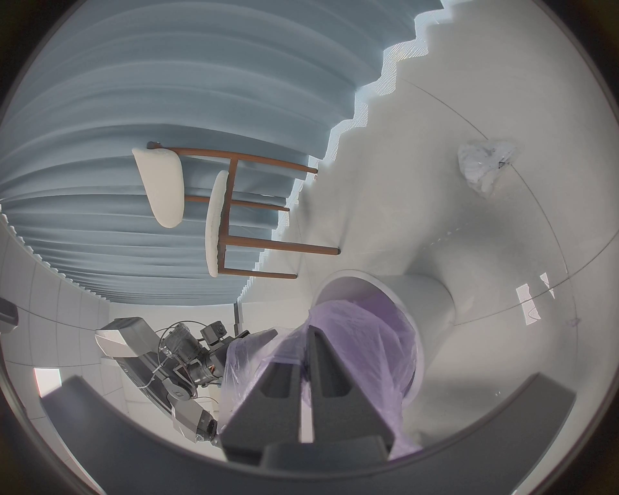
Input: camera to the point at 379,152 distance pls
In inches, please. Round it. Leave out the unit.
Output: 18
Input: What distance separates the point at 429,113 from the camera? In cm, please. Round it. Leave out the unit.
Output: 30
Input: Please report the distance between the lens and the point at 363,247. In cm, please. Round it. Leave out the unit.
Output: 52
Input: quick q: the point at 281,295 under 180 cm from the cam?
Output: Yes
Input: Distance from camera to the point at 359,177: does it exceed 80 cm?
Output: No
